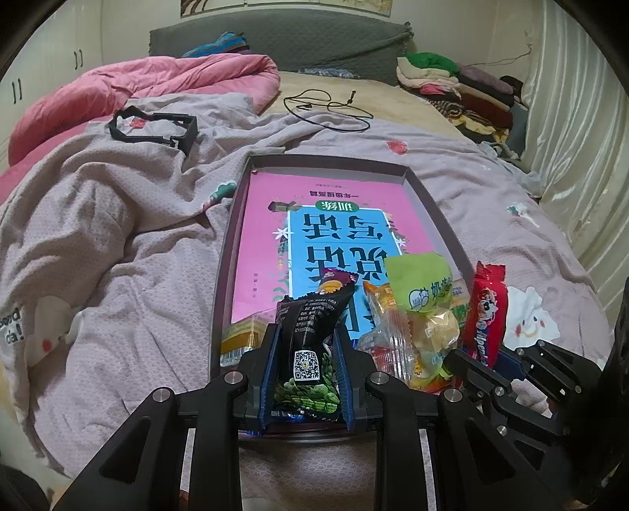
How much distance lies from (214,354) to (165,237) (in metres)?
0.147

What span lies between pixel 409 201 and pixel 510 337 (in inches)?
8.50

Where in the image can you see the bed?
(118, 275)

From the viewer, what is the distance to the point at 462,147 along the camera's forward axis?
1.688 feet

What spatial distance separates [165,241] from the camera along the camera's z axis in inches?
8.56

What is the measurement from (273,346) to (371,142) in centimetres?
45.4

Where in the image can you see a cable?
(326, 110)

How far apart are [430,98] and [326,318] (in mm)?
1742

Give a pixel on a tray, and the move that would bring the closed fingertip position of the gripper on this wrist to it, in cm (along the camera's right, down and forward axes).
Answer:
[230, 251], offset (-6.8, -5.0, 7.0)

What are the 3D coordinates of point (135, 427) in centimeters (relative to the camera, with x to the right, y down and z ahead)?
(-5.2, 4.7, 4.7)

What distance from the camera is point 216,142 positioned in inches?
12.87

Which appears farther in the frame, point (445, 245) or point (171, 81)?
point (171, 81)

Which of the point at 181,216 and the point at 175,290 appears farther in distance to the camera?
the point at 181,216

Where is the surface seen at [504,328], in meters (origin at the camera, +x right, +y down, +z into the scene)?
(0.124, 0.038, 0.114)

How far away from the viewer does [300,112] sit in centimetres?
47.7

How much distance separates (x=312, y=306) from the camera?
0.113 metres

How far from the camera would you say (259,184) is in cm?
27.9

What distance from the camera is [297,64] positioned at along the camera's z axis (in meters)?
1.358

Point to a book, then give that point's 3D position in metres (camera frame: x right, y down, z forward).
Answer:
[334, 236], at (0.025, -0.033, 0.243)

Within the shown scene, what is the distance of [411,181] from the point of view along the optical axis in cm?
30.1
